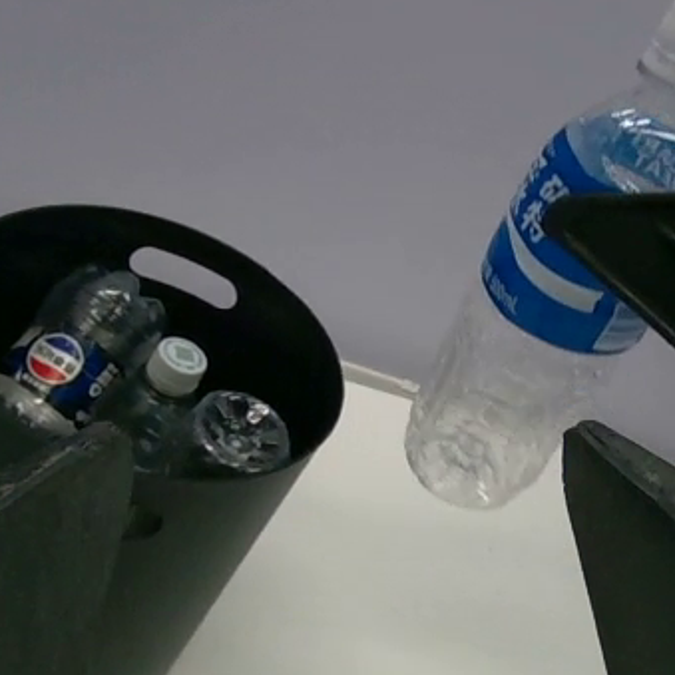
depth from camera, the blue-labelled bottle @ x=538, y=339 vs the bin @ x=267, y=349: closer
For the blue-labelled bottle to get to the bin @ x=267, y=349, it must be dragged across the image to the left.
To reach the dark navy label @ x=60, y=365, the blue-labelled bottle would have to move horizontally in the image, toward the left.
